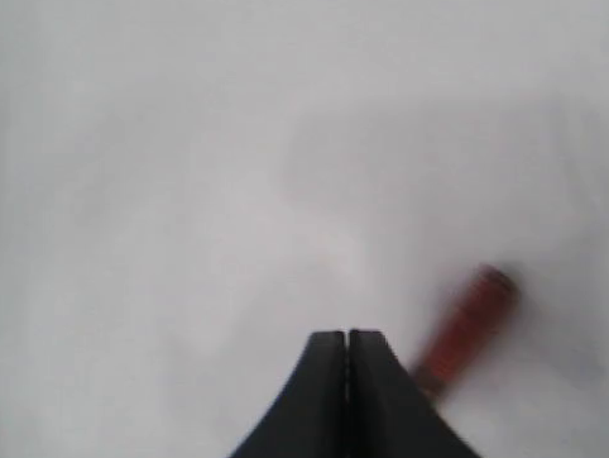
Q: From the camera's point of view, which is nearer: the red bolt at 469,320 or the spot at 29,243?
A: Between the spot at 29,243 and the red bolt at 469,320, the nearer to the camera turns out to be the red bolt at 469,320.
Q: The spot at 560,19 closer than 0.06 m to the lens?
A: No
Q: Between the spot at 560,19 and the red bolt at 469,320, what's the distance?
A: The direct distance between the spot at 560,19 and the red bolt at 469,320 works out to 0.066 m.
Q: What's the straight distance from the spot at 158,392 over to the spot at 140,65?
A: Taking depth into account, the spot at 158,392 and the spot at 140,65 are 0.113 m apart.
